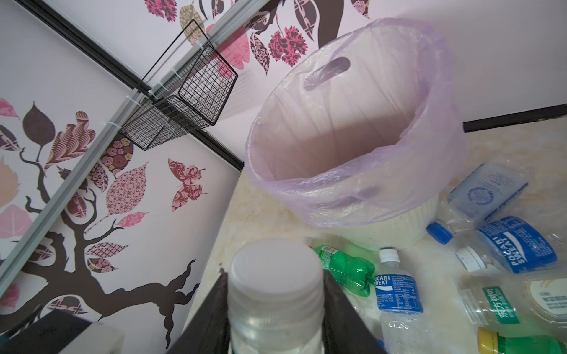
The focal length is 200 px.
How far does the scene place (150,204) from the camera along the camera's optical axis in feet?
2.140

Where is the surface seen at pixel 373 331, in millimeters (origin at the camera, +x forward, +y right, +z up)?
(352, 174, -270)

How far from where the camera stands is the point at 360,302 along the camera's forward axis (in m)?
0.383

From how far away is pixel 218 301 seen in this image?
0.242ft

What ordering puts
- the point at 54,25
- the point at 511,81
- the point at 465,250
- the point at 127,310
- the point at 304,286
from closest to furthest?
the point at 304,286, the point at 465,250, the point at 511,81, the point at 54,25, the point at 127,310

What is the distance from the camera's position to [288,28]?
404 millimetres

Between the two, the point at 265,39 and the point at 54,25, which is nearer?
the point at 265,39

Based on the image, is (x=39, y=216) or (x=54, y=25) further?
(x=54, y=25)

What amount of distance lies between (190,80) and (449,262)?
667mm

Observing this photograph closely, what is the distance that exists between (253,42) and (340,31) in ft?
0.608

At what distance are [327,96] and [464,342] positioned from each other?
0.421 metres

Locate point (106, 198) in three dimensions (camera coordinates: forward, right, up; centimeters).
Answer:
(56.9, -48.2, -8.3)

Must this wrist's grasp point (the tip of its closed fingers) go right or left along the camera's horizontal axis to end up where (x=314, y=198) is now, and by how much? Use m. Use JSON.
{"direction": "right", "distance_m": 0.041}

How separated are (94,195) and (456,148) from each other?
768 millimetres

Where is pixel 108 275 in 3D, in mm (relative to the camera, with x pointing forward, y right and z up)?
(557, -467, -281)

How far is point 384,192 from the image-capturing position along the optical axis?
0.175 meters

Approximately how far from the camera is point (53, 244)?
486 mm

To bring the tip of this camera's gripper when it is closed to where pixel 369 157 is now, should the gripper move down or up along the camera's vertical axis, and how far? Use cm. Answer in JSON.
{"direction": "up", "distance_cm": 5.9}

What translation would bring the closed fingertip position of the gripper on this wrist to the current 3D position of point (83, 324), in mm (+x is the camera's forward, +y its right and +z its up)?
(28, -117, -40)

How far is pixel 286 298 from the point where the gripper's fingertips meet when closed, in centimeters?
3.0

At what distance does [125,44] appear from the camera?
1.746 ft

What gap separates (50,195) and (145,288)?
1.144 ft

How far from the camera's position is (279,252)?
3.33 inches

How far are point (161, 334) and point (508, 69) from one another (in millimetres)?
1069

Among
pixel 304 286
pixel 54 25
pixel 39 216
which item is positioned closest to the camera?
pixel 304 286

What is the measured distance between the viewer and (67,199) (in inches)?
19.22

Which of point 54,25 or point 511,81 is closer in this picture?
point 511,81
